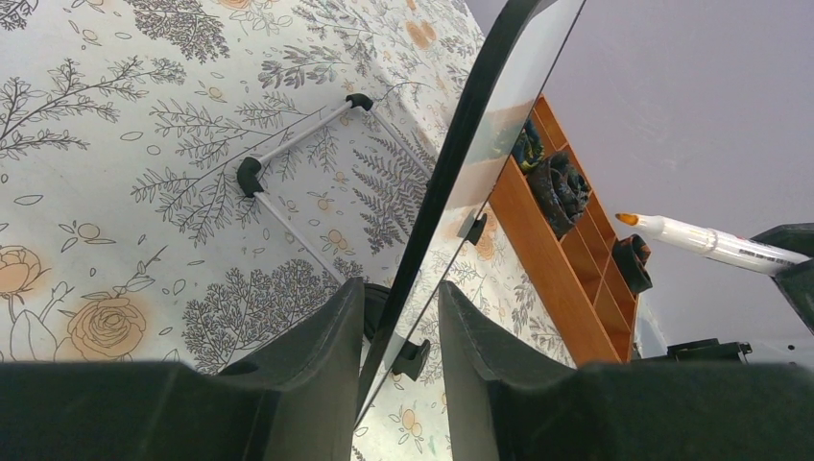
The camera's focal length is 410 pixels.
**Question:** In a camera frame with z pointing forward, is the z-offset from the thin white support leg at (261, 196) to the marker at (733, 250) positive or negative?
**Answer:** negative

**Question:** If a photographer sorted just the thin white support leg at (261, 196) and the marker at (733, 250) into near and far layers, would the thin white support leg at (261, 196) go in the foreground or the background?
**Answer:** the background

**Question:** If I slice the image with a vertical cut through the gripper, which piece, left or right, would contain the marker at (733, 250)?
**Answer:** right

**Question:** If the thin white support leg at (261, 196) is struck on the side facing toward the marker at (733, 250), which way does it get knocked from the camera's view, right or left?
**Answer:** left

